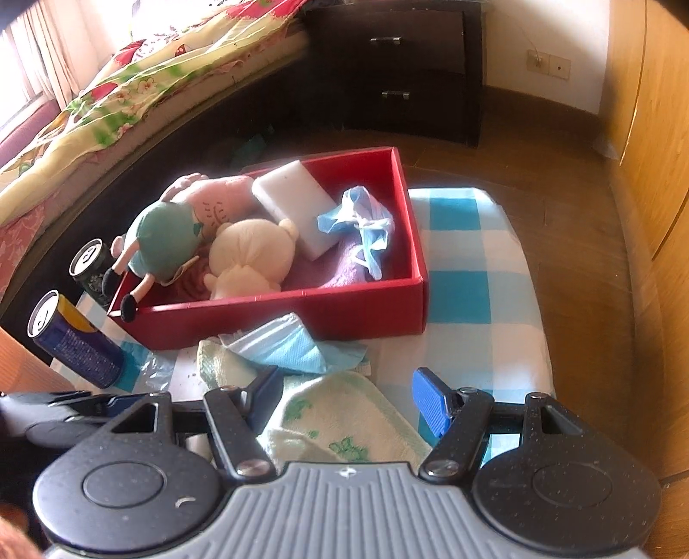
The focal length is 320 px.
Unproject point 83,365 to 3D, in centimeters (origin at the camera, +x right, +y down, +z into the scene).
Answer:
(-25.7, 6.6, 22.8)

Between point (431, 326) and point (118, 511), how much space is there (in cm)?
24.3

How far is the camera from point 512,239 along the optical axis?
0.29m

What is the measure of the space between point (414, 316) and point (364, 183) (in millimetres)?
175

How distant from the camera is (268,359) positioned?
21.0cm

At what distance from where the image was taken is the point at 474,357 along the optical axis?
0.757 feet

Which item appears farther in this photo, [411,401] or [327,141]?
[327,141]

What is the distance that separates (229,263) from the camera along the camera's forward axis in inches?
10.16

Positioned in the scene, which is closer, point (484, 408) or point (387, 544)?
point (387, 544)

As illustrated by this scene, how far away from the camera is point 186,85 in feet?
1.71

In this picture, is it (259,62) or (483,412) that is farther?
(259,62)

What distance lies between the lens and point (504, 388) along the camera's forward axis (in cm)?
21.2

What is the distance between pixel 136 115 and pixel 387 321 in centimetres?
61.9

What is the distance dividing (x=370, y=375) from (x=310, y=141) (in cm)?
102.2

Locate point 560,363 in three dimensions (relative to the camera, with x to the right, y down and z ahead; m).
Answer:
(0.366, 0.112, 0.457)

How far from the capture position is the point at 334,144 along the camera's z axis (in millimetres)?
992

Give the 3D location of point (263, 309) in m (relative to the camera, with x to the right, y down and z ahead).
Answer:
(-0.059, 0.008, 0.220)

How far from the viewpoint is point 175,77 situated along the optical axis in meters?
0.51

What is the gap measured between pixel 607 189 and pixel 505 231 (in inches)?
30.48

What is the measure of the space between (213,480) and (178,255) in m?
0.26

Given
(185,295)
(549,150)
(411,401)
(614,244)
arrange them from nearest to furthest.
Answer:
(411,401) → (185,295) → (614,244) → (549,150)

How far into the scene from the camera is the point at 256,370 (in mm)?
217

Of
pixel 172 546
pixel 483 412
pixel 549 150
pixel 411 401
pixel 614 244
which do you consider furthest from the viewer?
pixel 549 150
